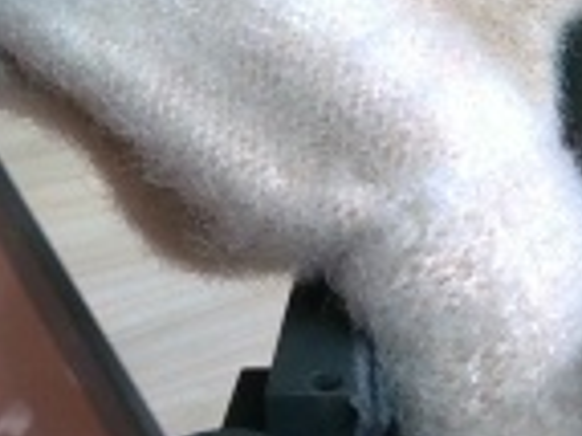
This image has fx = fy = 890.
Prompt: How much further from the lens than the spot at pixel x=234, y=169 is the spot at pixel x=136, y=307? Reply in plain English.
Response: by 22.8 centimeters

Prompt: How much further from the lens than the spot at pixel x=437, y=393 is the spot at pixel x=75, y=336? Reply in plain English.
Response: by 11.6 centimeters

Prompt: How much further from the lens than the spot at pixel x=132, y=389 is the spot at pixel x=254, y=352? Reply in plain English.
Response: by 13.5 centimeters

Prompt: Can you measure the spot at pixel x=136, y=307 to the spot at pixel x=437, y=393? Reply in plain English.
Response: About 24.5 centimeters, straight-line.

Prompt: How far is the spot at pixel x=132, y=389 located from the spot at pixel x=234, y=169? Reply in plain English.
Response: I get 11.4 centimeters.

Prompt: How far off is the spot at pixel x=75, y=336 from the spot at pixel x=42, y=332? Reply in plain English.
Response: About 1.2 centimeters.

